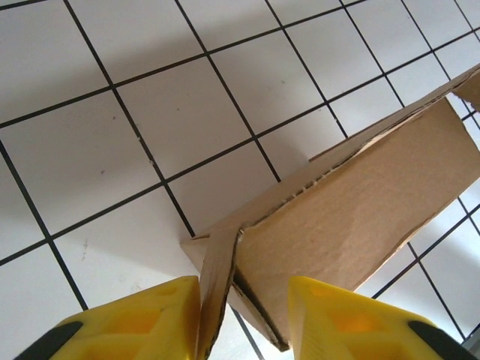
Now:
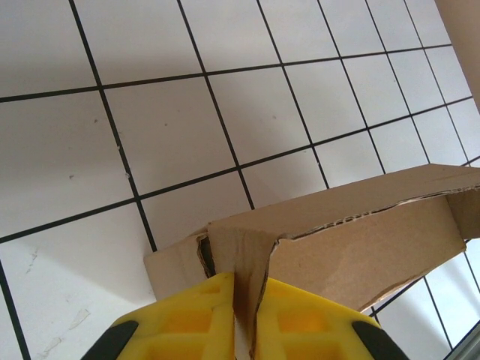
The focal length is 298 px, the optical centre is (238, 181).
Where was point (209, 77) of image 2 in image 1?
[211, 56]
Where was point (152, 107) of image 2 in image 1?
[162, 95]
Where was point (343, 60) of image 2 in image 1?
[347, 8]
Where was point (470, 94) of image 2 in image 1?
out of view
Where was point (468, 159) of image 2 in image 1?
out of view
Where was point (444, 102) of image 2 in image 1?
[471, 28]
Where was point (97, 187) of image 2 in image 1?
[126, 178]
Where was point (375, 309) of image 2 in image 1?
[418, 255]
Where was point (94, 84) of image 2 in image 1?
[107, 84]
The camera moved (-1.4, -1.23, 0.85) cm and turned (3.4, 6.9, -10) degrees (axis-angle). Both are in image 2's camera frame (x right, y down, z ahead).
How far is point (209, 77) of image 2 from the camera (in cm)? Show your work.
Match in image 1: (211, 56)
Lens distortion: small
Without the rotation = (211, 56) rotated by (-3.4, -6.9, 10) degrees = (196, 69)
Parallax in x = 196 − 209 = -13 px
Pixels from centre = 196 − 238 = -42 px
Depth = (focal length × move right − pixels from centre × move ahead) ÷ parallax = (298 × (-1.4) − (-42) × 0.85) ÷ (-13) = (-417.2 − (-35.7)) ÷ (-13) = -381.5 ÷ (-13) = 29.3 cm
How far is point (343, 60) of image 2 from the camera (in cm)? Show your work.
Match in image 1: (347, 8)
Lens distortion: small
Without the rotation = (347, 8) rotated by (-3.4, -6.9, 10) degrees = (330, 54)
Parallax in x = 330 − 343 = -13 px
Pixels from centre = 330 − 238 = 92 px
Depth = (focal length × move right − pixels from centre × move ahead) ÷ parallax = (298 × (-1.4) − 92 × 0.85) ÷ (-13) = (-417.2 − 78.2) ÷ (-13) = -495.4 ÷ (-13) = 38.1 cm
